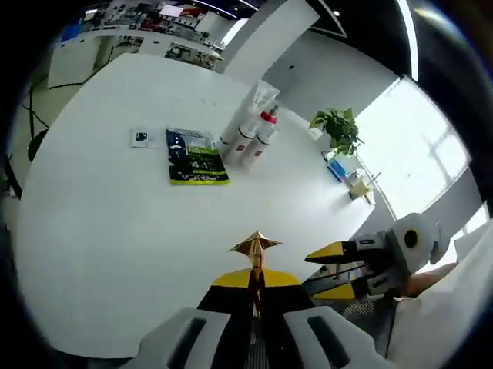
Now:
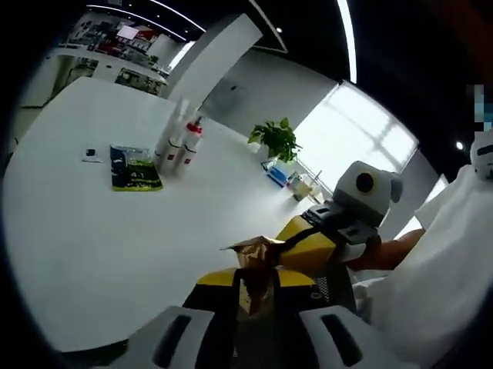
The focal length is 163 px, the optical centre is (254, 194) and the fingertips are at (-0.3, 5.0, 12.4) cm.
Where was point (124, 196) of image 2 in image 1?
[184, 191]
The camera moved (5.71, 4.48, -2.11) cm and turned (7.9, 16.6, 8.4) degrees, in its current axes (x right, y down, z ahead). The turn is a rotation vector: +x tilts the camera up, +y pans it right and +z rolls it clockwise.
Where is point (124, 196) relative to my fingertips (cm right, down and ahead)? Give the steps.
In image 1: (184, 191)
Lens distortion: large, but it has little effect on this depth
Without the rotation = (184, 191) rotated by (-7.9, -16.6, -8.4) degrees = (119, 232)
Parallax in y = 232 − 196 = 36 px
Pixels from centre = 232 − 194 = 38 px
Depth = (focal length × move down − pixels from centre × move ahead) ÷ parallax = (163 × 4.48 − 38 × (-2.11)) ÷ 36 = (730.24 − (-80.18)) ÷ 36 = 810.42 ÷ 36 = 22.5 cm
Right of the camera ≈ -23.4 cm
Down from the camera ≈ 0.4 cm
Offset = (right, down, depth) − fingertips = (-23.4, 0.4, 22.5) − (-0.3, 5.0, 12.4) = (-23.1, -4.6, 10.1) cm
Would closing now pinch that exact spot? no
